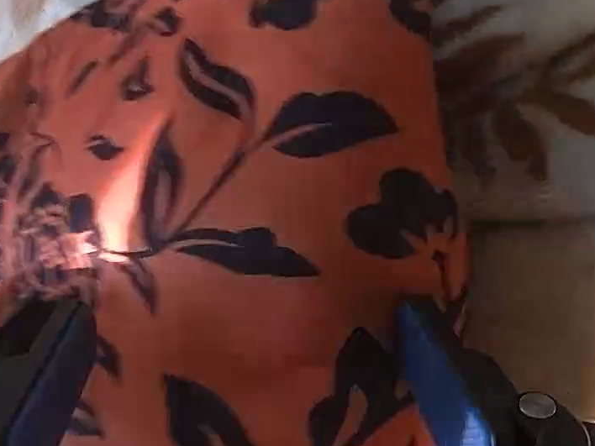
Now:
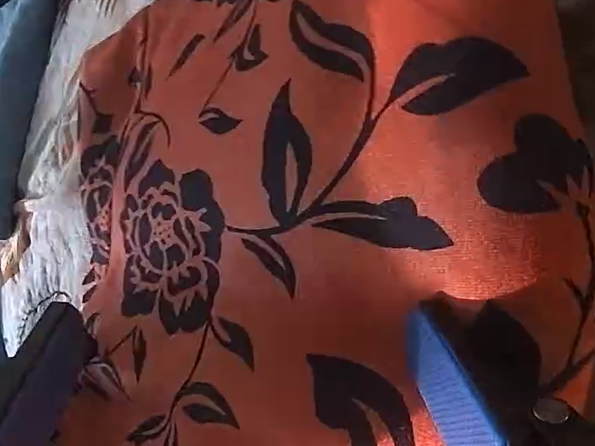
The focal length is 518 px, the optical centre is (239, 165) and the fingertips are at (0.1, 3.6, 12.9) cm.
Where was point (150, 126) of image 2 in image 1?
[42, 147]
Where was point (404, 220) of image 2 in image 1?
[261, 249]
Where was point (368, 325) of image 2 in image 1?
[219, 347]
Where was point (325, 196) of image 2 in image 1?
[190, 222]
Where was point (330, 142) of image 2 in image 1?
[202, 173]
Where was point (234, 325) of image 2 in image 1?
[106, 342]
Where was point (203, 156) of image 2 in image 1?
[89, 181]
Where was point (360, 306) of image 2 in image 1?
[213, 329]
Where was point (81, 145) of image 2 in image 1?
out of view
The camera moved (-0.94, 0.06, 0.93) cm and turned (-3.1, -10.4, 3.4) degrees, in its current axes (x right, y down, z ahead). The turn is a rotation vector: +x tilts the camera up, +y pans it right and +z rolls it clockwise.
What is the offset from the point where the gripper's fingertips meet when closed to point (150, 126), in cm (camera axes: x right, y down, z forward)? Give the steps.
In image 1: (42, 147)
Lens distortion: too large to triangulate
Depth ≈ 21.7 cm
Right of the camera = (x − centre x) × depth ÷ focal length = (150 − 239) × 21.7 ÷ 518 = -3.7 cm
Down from the camera = (y − centre y) × depth ÷ focal length = (126 − 165) × 21.7 ÷ 518 = -1.6 cm
From the fingertips = (right, down, depth) − fingertips = (-3.7, -1.6, 21.7) − (0.1, 3.6, 12.9) = (-3.8, -5.2, 8.8) cm
Would the fingertips close on that exact spot? no
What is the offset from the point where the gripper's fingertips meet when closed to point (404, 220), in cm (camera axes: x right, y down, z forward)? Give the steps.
In image 1: (261, 249)
Lens distortion: too large to triangulate
Depth ≈ 11.2 cm
Right of the camera = (x − centre x) × depth ÷ focal length = (404 − 239) × 11.2 ÷ 518 = 3.6 cm
Down from the camera = (y − centre y) × depth ÷ focal length = (220 − 165) × 11.2 ÷ 518 = 1.2 cm
From the fingertips = (right, down, depth) − fingertips = (3.6, 1.2, 11.2) − (0.1, 3.6, 12.9) = (3.5, -2.4, -1.7) cm
Would the fingertips close on that exact spot? no
